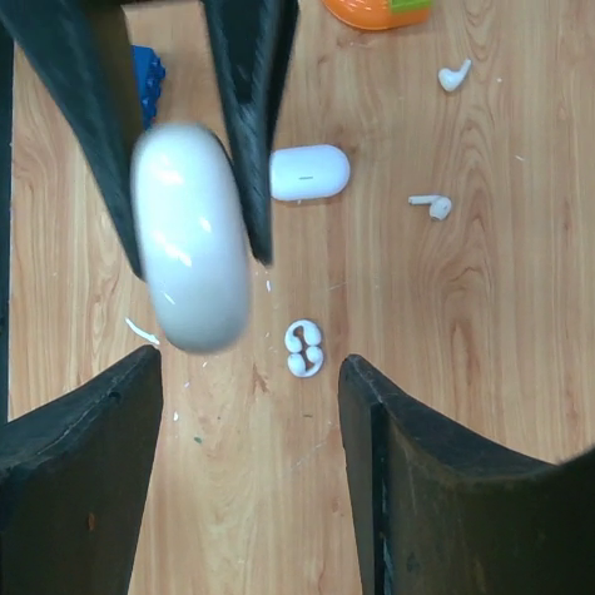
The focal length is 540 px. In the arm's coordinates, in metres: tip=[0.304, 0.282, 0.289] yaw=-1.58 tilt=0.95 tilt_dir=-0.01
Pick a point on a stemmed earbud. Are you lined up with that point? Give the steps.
Stemmed earbud: at (442, 204)
Going straight down, the gripper lands at: (269, 345)
Gap right in the picture ~ 0.133 m
Gap up in the picture ~ 0.105 m
Picture right, in the arm's axes = (cos(yaw), sin(yaw)) = (cos(-1.58), sin(-1.58)) = (-0.009, -1.000)
Picture up, in the arm's axes = (-sin(yaw), cos(yaw)) = (1.000, -0.009)
Move = gap right * picture right + gap up * picture up = 0.133 * (-0.009, -1.000) + 0.105 * (1.000, -0.009) = (0.104, -0.134) m
Goal = tip + move = (0.304, 0.282) + (0.104, -0.134) = (0.408, 0.148) m
Length of the move = sqrt(0.104**2 + (-0.134)**2) = 0.170 m
Lined up (within 0.02 m)? 0.170 >= 0.02, so no
